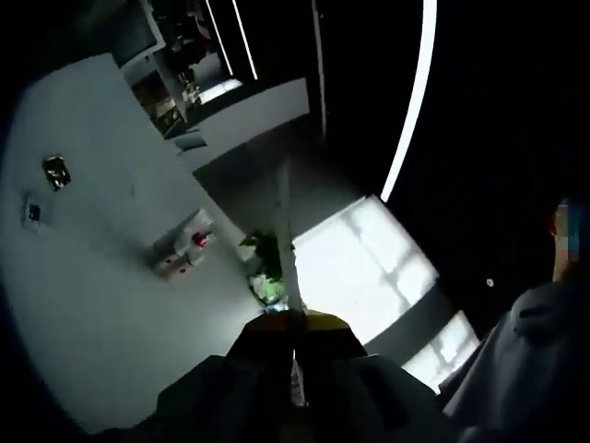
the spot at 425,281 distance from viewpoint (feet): 7.7
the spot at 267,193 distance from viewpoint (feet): 10.2
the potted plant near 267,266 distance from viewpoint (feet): 3.8
